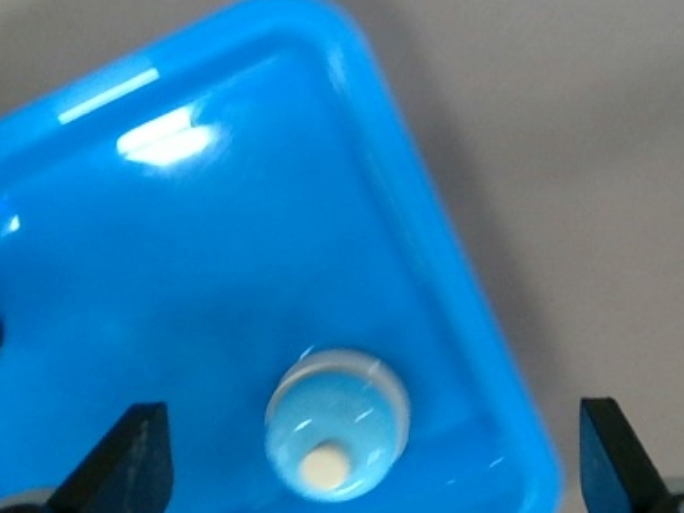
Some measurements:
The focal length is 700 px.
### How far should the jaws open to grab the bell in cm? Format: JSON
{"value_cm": 6.3}

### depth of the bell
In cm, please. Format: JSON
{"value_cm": 29.5}

